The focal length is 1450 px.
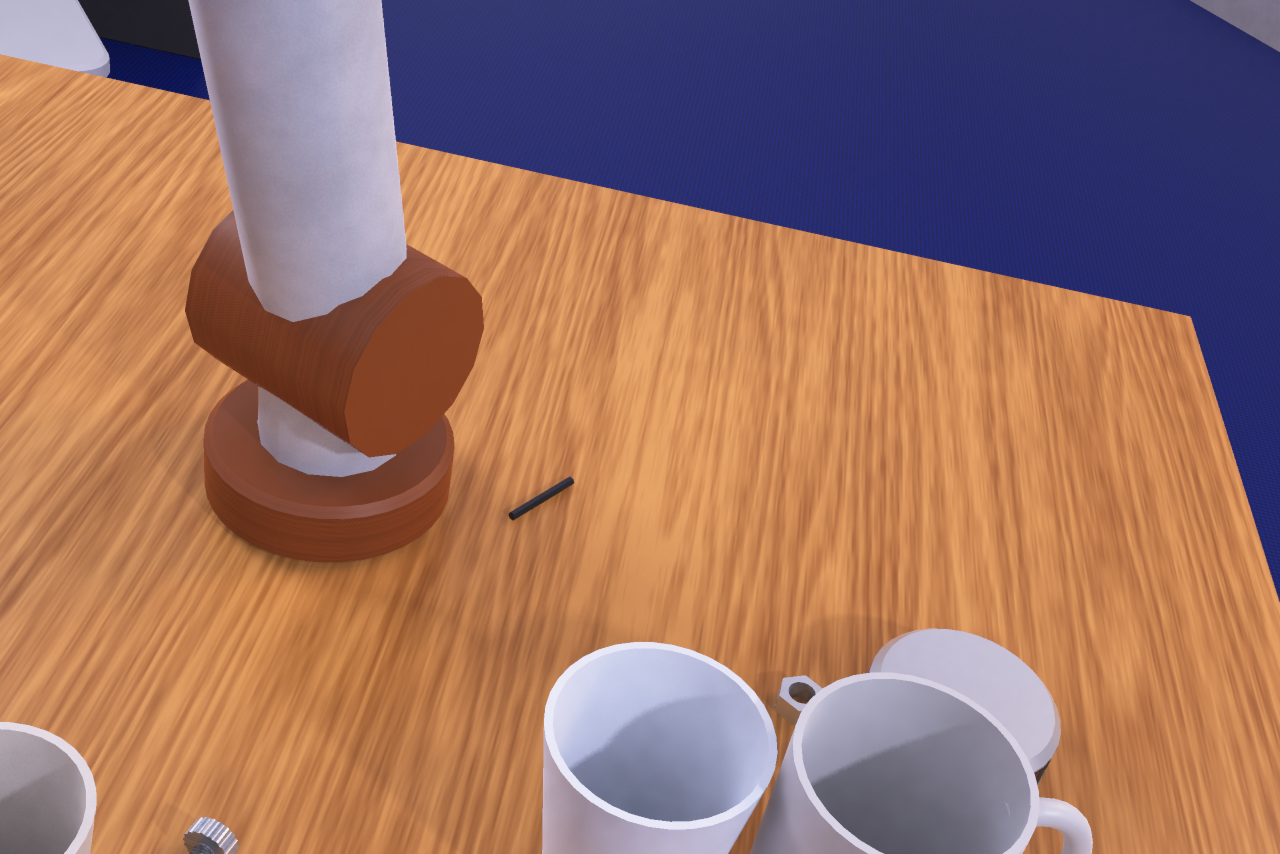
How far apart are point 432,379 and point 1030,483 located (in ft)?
1.165

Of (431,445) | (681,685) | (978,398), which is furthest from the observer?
(978,398)

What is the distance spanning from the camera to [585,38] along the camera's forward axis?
3264 mm

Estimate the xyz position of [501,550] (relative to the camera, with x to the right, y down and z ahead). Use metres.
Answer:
(-0.067, 0.059, 0.698)

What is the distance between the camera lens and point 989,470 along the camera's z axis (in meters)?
0.815

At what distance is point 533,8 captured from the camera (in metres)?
3.346

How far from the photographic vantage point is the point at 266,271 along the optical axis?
0.594 metres

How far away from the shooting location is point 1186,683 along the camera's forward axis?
706 mm

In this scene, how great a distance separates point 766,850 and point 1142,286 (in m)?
2.510

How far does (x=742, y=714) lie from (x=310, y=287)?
246mm

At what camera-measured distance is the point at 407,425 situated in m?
0.651

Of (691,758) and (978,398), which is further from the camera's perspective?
(978,398)

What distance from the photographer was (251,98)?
1.722 ft

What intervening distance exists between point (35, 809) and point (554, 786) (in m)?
0.176

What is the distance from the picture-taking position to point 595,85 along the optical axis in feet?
10.115

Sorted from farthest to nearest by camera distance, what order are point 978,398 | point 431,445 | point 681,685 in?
point 978,398
point 431,445
point 681,685

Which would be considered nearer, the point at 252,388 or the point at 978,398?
the point at 252,388

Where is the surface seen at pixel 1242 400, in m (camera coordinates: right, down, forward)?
(1.053, -0.046, 2.535)

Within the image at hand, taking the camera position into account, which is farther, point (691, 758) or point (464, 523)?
point (464, 523)

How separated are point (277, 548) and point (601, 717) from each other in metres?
0.204

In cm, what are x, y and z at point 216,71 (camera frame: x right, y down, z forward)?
(-15.3, -12.9, 52.5)

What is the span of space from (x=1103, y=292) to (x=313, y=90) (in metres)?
2.446

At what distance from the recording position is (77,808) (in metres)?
0.474
